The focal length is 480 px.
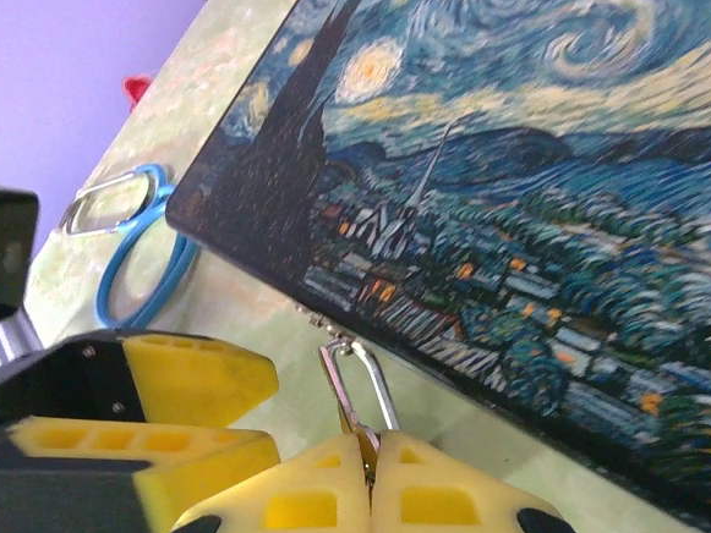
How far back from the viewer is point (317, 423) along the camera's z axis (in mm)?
233

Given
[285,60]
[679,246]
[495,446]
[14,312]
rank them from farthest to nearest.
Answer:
[285,60], [495,446], [14,312], [679,246]

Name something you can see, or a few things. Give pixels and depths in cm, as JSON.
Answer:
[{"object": "shackle", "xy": [362, 384], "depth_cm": 22.8}, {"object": "key", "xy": [367, 474], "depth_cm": 7.4}]

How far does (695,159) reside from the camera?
0.101m

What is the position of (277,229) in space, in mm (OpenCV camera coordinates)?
(-29, -14, 175)

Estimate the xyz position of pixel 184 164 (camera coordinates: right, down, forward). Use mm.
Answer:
(-156, -93, 437)

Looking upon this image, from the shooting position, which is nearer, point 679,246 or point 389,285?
point 679,246

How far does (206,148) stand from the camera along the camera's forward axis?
23.3 centimetres

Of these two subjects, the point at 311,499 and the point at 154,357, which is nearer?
the point at 311,499

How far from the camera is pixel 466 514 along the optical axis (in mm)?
69

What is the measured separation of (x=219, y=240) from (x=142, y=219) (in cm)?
26.4

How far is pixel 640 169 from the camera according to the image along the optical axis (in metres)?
0.107

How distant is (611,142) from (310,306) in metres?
0.094

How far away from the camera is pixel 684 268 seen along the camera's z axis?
9.3 cm

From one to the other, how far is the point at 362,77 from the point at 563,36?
75 mm

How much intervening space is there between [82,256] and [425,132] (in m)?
0.444

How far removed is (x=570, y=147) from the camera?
12.0 centimetres

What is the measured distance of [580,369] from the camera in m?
0.096
